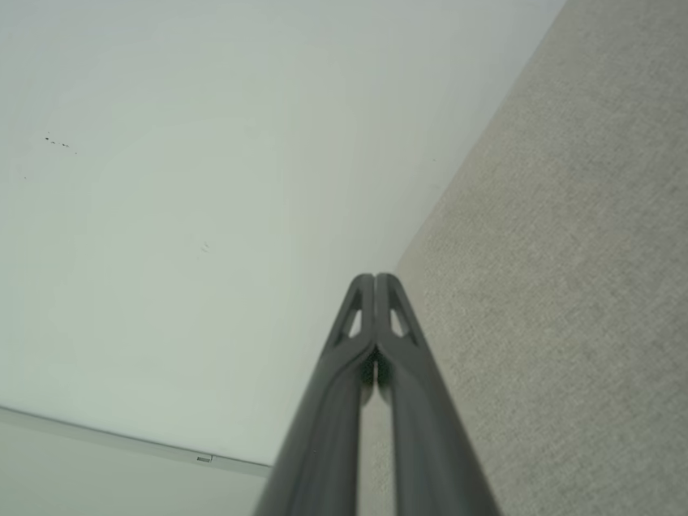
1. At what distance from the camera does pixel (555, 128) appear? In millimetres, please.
Approximately 258 mm.
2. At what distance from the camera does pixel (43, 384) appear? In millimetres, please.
Approximately 884 mm.
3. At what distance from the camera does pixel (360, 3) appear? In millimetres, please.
Approximately 514 mm.
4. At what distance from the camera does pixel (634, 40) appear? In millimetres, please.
Approximately 215 mm.
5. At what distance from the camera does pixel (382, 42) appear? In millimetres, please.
Approximately 535 mm.
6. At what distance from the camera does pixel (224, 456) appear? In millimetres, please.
Approximately 1041 mm.
